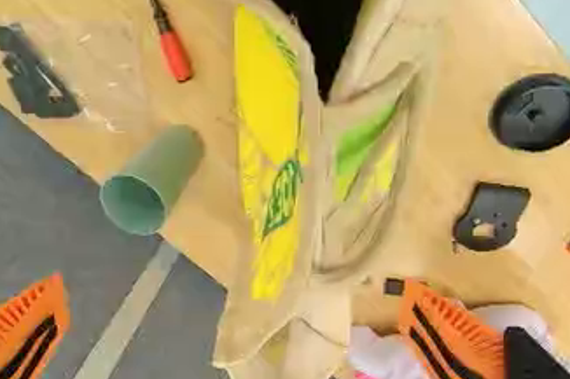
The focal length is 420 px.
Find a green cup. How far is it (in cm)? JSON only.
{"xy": [151, 179], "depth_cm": 49.7}
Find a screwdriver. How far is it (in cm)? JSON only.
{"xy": [170, 42], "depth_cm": 54.9}
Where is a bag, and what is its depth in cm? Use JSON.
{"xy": [275, 151], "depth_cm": 45.4}
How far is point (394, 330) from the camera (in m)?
0.731
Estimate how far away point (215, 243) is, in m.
0.744
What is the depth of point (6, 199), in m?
0.658
